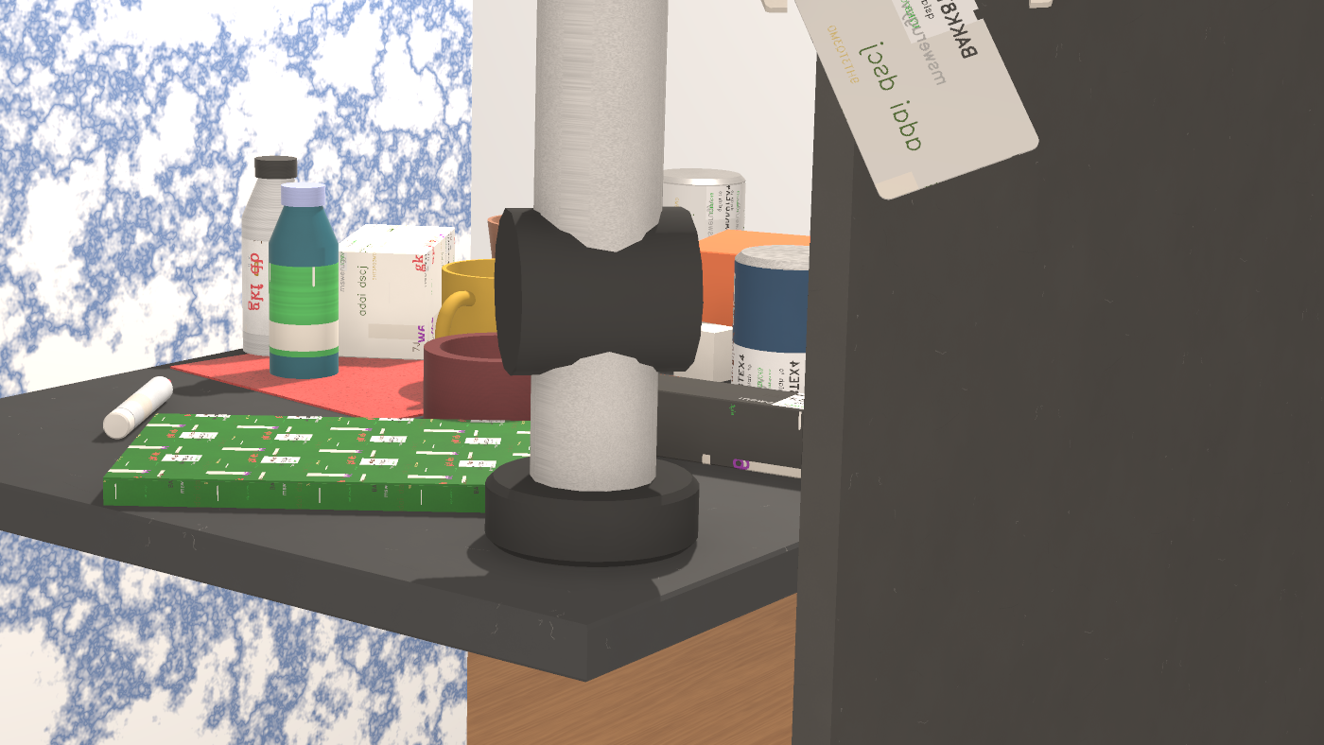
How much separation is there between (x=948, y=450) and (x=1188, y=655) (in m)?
0.350

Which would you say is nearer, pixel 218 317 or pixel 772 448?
pixel 772 448

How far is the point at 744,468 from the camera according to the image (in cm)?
148.2

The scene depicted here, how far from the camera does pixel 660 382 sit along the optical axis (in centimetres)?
152.5

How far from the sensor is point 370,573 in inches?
49.47

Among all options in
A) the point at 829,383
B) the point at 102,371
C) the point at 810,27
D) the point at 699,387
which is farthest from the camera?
the point at 102,371

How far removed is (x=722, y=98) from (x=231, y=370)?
2.695 meters

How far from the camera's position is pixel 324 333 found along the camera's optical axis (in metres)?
1.698

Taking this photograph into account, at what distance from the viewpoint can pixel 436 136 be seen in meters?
2.426

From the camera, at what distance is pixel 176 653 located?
2.230 m

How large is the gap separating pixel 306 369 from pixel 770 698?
2.176 m

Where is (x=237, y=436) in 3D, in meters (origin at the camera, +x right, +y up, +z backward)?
(-0.251, -0.038, -1.470)

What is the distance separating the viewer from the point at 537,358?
1.268m

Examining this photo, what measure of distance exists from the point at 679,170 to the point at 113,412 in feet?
1.987

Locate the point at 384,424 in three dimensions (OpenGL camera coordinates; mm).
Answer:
(-168, -32, -1507)

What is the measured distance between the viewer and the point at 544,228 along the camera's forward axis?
4.145 ft

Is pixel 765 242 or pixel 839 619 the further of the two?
pixel 765 242
